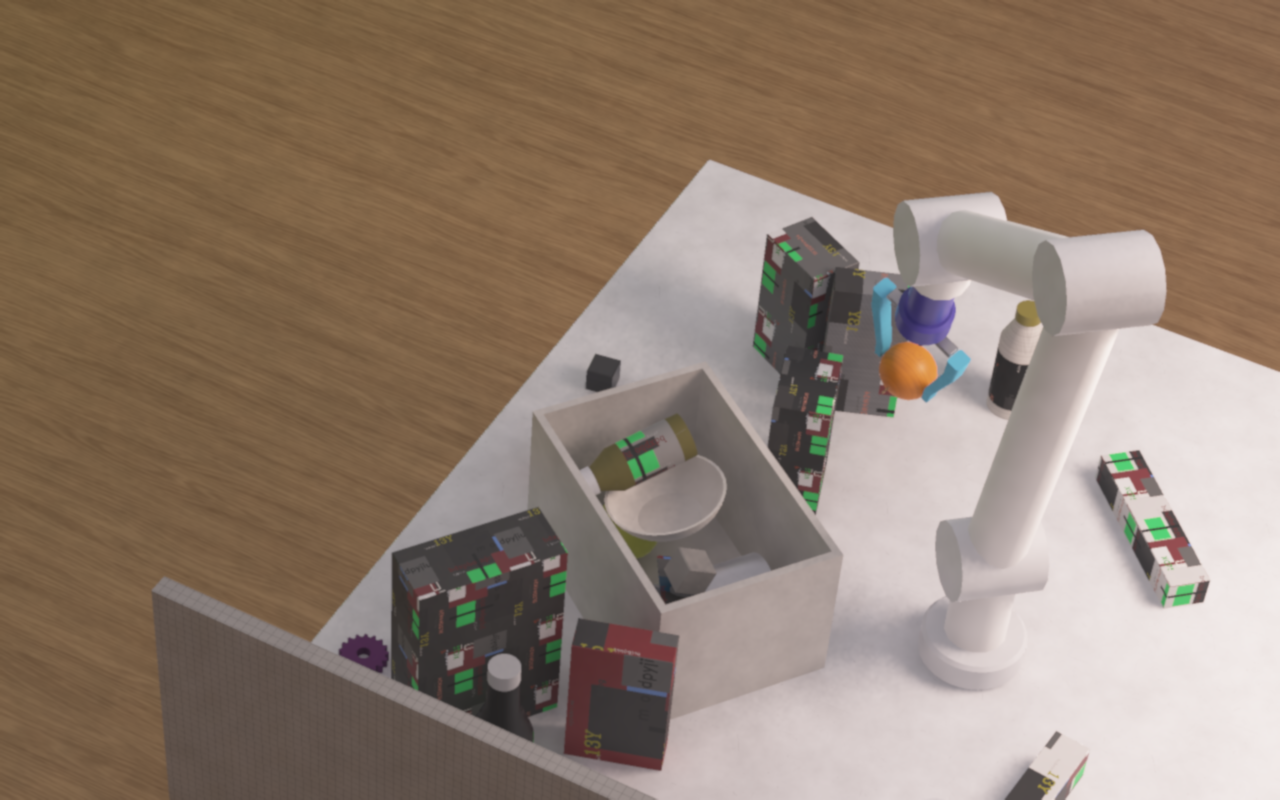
Estimate depth: the bottle @ <641, 456>. No need to be exact. Say it as you would aloud.

two hundred eighty centimetres

Tell me the distance between the camera and the bowl @ <670, 501>. No need to be exact. Say it as you would aloud.

two hundred eighty-five centimetres

Compute the depth difference, the spot at <140, 731> minus the spot at <891, 374>. No need to be exact. Say it as you would aloud.

seventy-one centimetres

How far does the camera sit from the box @ <620, 694>? No need to be exact. Say it as you would aloud.

two hundred sixty-four centimetres

The spot at <839, 199> closer than 1000 centimetres to the lens? Write 1 for yes and 0 for no.

1

Say how far the box @ <620, 694> is from the bowl @ <670, 501>. No need to be exact. Say it as you would aloud.

twenty-eight centimetres

Let me know how far beyond the spot at <516, 545> the spot at <730, 244> sits along the viewing direction. No need to be exact. Say it as you would aloud.

sixty-nine centimetres

How far is the spot at <535, 616> from where the picture was taken? No need to be exact. Say it as you would aloud.

two hundred sixty-four centimetres

